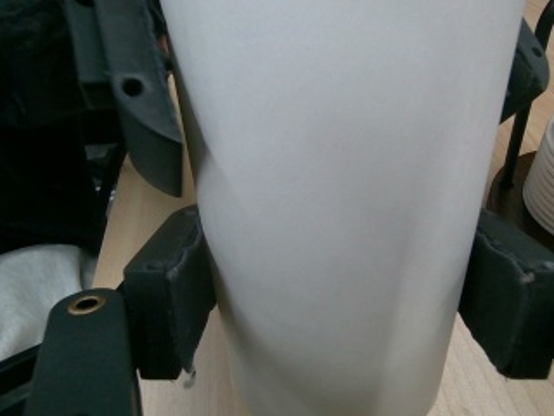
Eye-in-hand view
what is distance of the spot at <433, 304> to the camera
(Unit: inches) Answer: The camera is separated from the spot at <433, 304> by 2.9 in.
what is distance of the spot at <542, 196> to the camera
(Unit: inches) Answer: The camera is separated from the spot at <542, 196> by 8.0 in.
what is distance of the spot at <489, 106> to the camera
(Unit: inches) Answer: The camera is separated from the spot at <489, 106> by 2.3 in.
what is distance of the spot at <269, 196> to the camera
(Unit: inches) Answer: The camera is separated from the spot at <269, 196> by 2.4 in.
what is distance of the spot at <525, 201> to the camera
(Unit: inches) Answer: The camera is separated from the spot at <525, 201> by 8.7 in.
